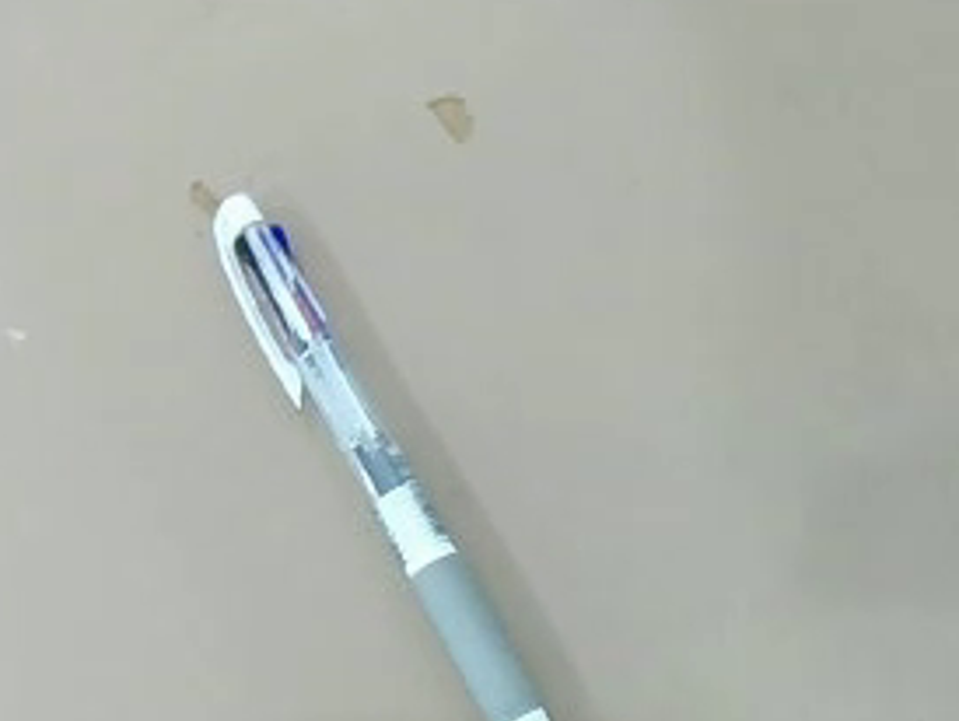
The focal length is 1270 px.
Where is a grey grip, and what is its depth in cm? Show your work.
Pixel: (456, 603)
Edges: (435, 565), (518, 715)
Apparent size = sqrt((518 - 435)**2 + (715 - 565)**2) = 171 px
Real size ~ 3.3 cm
Depth = focal length * real size / apparent size = 1270 * 3.3 / 171 = 24.5 cm
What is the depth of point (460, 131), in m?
0.264
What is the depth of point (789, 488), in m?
0.246
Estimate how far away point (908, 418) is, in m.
0.244
